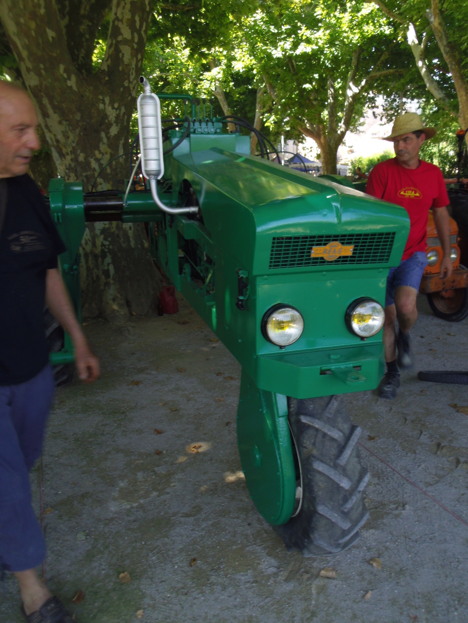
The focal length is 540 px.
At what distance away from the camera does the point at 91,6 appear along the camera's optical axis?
652 centimetres

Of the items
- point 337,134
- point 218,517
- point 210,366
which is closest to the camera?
point 218,517

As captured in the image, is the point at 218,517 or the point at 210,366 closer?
the point at 218,517

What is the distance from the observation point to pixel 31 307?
6.64 feet

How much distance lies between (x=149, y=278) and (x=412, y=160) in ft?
11.4

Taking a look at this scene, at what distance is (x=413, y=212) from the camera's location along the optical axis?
3977 millimetres

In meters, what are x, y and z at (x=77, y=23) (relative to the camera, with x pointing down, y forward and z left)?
(-3.41, 6.36, 1.86)

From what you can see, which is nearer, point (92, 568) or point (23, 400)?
point (23, 400)

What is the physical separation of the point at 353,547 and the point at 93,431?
199cm

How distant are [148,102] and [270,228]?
0.72 meters

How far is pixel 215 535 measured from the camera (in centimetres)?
270

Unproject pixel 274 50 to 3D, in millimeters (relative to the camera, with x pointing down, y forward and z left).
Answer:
(-7238, 14852, -1132)

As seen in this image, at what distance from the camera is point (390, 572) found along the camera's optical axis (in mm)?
2422

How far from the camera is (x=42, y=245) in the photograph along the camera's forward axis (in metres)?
2.03

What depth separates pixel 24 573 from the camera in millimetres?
2053

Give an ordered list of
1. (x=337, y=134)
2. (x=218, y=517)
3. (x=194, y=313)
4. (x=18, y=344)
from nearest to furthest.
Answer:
1. (x=18, y=344)
2. (x=218, y=517)
3. (x=194, y=313)
4. (x=337, y=134)

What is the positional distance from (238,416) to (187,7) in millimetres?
9531

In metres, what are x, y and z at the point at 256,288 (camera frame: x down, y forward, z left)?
(-0.09, 2.14, -0.09)

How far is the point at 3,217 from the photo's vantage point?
6.25 feet

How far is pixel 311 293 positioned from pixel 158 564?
57.5 inches

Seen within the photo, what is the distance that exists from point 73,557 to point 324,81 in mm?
15666

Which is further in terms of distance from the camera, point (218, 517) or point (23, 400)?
point (218, 517)

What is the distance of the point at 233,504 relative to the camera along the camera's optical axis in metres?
2.94
